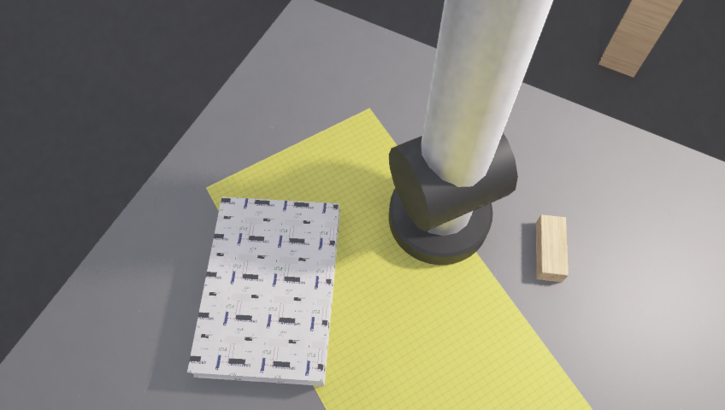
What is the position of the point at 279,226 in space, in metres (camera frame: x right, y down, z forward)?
(-0.108, 0.028, 0.762)

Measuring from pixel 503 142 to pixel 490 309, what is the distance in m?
0.225

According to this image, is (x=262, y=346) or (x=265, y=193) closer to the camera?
(x=262, y=346)

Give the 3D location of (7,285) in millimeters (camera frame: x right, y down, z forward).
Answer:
(-996, 227, 1639)

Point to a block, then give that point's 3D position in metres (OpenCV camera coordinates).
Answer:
(551, 248), at (0.244, 0.057, 0.753)

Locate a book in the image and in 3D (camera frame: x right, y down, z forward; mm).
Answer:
(268, 293), at (-116, 109, 721)

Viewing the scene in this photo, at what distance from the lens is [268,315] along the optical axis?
708mm

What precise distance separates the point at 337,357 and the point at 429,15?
1664 millimetres

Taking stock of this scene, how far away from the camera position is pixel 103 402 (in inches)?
27.20

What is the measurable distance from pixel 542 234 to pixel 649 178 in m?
0.202

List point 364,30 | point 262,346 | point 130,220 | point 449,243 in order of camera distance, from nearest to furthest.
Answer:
point 262,346, point 449,243, point 130,220, point 364,30

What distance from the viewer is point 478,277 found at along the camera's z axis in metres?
0.763

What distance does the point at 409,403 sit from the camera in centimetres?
69.1

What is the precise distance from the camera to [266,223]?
76.4 cm

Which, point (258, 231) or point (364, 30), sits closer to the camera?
point (258, 231)

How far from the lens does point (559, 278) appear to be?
29.54 inches

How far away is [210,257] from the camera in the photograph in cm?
74.2

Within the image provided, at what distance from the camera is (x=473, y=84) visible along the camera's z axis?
0.485m

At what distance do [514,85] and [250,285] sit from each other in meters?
0.406
